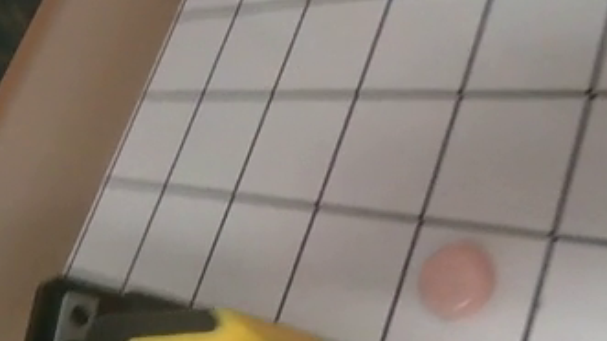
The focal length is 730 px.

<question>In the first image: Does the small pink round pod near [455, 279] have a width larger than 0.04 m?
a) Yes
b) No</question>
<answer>a) Yes</answer>
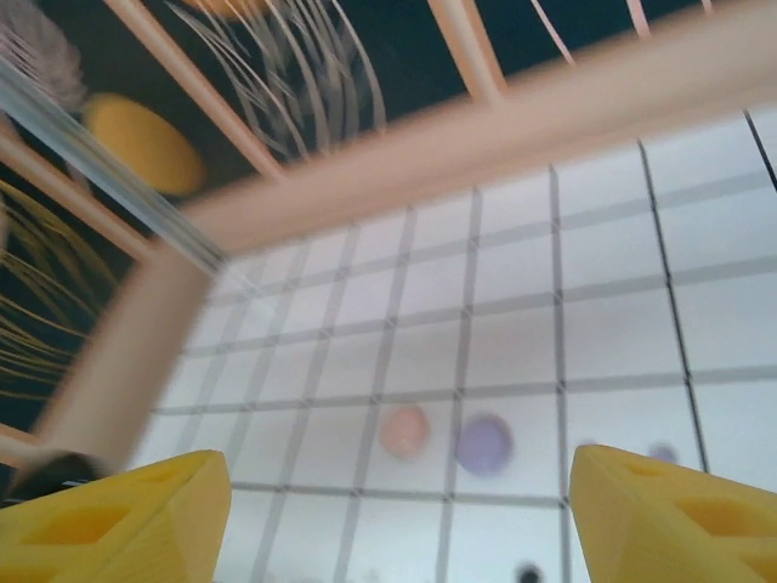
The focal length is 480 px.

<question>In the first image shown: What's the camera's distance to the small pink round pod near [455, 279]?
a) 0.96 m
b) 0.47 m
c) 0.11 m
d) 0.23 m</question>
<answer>b) 0.47 m</answer>
